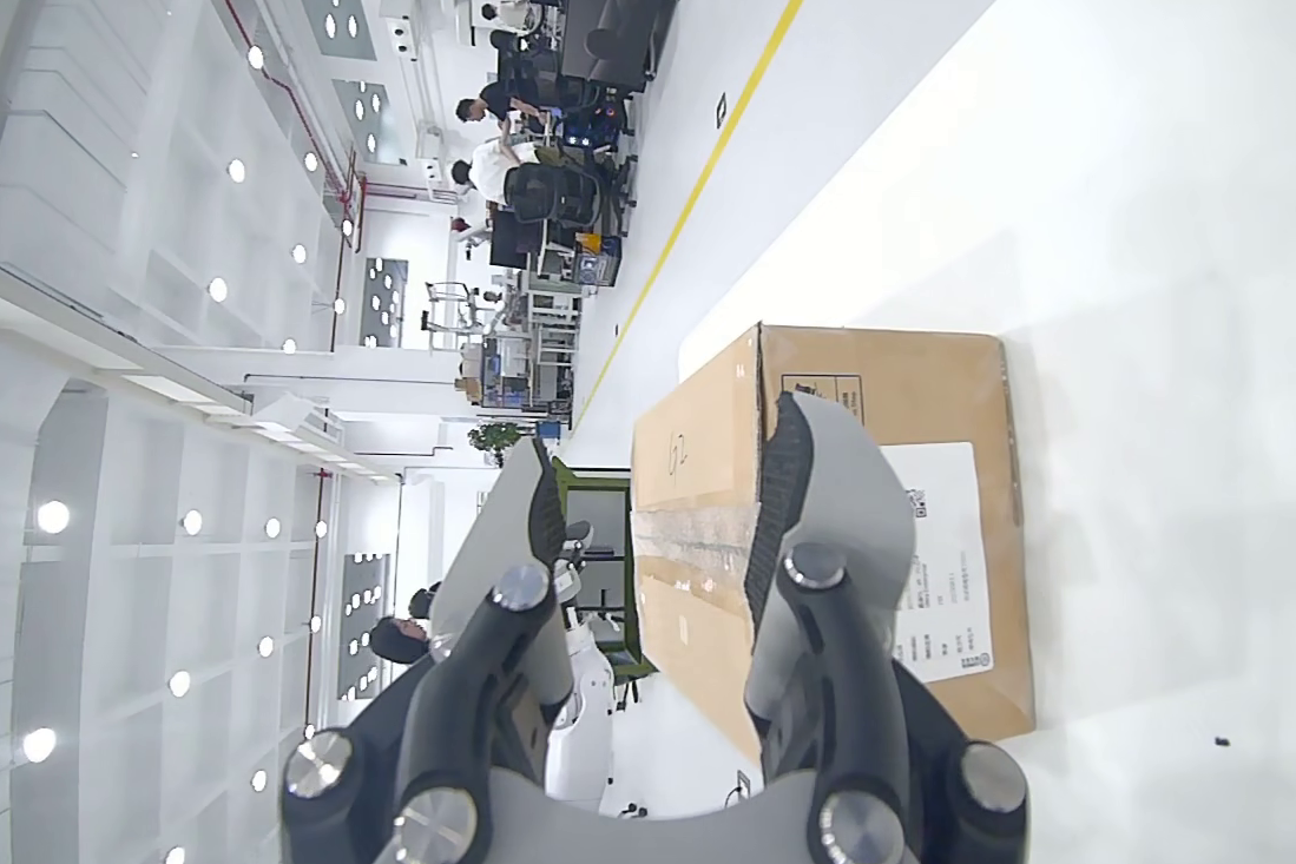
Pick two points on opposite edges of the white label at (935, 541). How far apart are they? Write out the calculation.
Real span: about 12.9 cm
Opposite edges: (928, 444), (945, 678)
Apparent span = sqrt((945 - 928)^2 + (678 - 444)^2) = 235 px
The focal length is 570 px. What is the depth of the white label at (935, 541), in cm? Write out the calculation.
Depth = focal length * real span / apparent span = 570 * 12.9 / 235 = 31.3 cm
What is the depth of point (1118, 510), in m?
0.269
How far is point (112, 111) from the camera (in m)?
3.339
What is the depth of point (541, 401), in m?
6.334
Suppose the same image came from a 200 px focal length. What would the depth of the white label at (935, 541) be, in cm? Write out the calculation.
Depth = focal length * real span / apparent span = 200 * 12.9 / 235 = 11.0 cm
